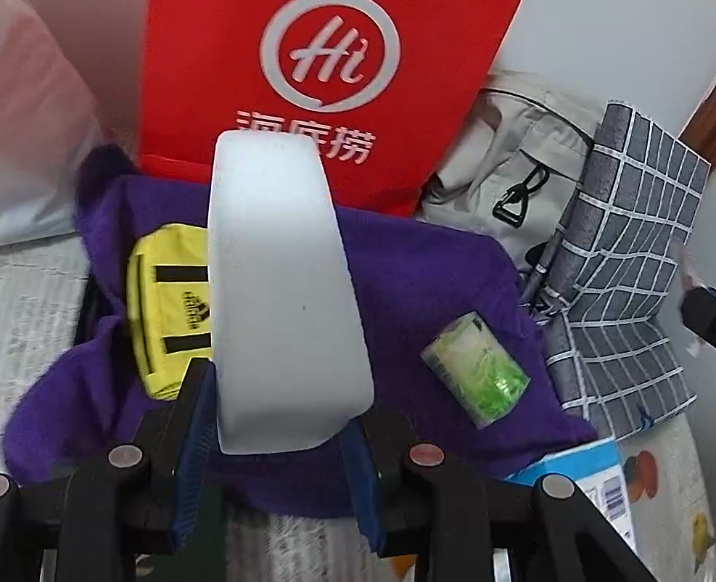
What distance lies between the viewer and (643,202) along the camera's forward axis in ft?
1.138

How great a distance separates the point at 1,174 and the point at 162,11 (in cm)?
13.3

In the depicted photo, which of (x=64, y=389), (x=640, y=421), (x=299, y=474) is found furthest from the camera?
(x=640, y=421)

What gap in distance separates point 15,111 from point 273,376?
211mm

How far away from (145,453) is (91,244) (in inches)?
8.54

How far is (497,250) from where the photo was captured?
38.7 cm

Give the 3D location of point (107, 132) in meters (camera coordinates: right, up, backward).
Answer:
(-0.176, 0.113, -0.267)

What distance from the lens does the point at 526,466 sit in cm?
27.1

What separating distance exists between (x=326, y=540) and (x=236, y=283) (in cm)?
19.9

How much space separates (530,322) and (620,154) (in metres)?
0.157

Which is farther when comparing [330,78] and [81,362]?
[330,78]

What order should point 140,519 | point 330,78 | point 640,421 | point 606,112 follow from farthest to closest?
point 640,421 → point 606,112 → point 330,78 → point 140,519

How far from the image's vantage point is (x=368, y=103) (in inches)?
10.83

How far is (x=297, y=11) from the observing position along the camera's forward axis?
21.4 cm

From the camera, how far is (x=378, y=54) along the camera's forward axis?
0.247 m

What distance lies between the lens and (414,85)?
10.62 inches

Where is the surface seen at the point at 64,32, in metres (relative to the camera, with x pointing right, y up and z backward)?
(-0.235, 0.216, -0.264)

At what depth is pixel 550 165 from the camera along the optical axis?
1.163ft

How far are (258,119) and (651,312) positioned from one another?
51.9 cm

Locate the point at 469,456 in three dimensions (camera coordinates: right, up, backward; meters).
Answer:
(0.080, -0.113, -0.285)

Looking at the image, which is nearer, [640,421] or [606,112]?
[606,112]

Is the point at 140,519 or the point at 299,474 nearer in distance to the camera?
the point at 140,519

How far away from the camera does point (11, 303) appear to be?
22.4cm
